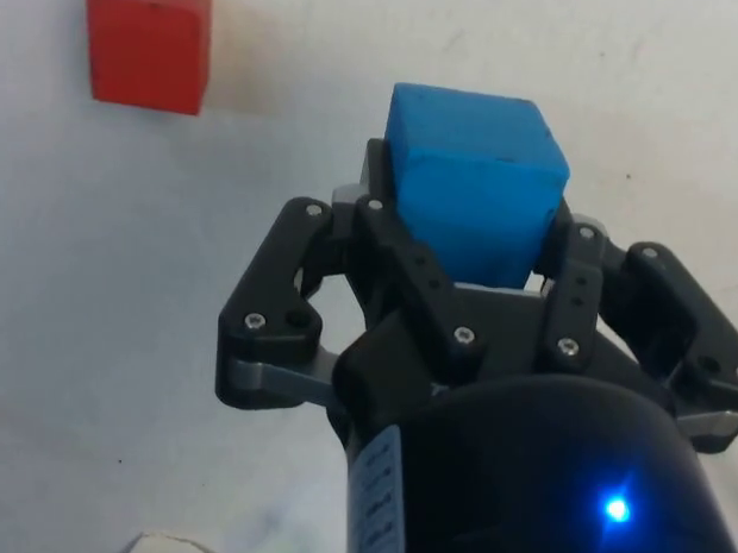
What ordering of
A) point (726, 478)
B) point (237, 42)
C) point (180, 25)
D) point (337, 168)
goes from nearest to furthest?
point (180, 25)
point (237, 42)
point (337, 168)
point (726, 478)

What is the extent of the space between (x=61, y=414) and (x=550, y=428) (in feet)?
1.57

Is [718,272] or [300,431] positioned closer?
[718,272]

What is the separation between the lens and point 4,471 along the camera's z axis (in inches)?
21.46

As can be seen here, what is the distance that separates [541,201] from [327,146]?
23.3 cm

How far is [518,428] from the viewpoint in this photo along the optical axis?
11.4 cm

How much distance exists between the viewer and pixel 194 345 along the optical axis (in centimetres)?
48.8

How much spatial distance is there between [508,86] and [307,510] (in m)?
0.38

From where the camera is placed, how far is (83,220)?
0.43 meters

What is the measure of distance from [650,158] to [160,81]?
0.28 metres

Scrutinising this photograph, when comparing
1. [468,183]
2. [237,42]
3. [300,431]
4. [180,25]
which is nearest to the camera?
[468,183]

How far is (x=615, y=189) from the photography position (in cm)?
44.0

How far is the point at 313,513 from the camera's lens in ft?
1.96

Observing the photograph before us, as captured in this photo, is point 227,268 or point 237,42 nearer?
point 237,42

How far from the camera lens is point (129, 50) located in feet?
1.07

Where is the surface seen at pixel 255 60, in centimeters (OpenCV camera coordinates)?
(-5.9, -11.3, 38.1)

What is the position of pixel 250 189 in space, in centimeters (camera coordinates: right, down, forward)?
(-6.9, -5.1, 42.4)

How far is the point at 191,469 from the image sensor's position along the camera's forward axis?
55.8cm

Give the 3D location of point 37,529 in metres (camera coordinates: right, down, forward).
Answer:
(-0.267, 0.204, 0.586)

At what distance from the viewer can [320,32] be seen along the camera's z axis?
37.5cm

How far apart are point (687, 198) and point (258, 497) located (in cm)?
38.6

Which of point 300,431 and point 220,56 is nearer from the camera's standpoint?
point 220,56
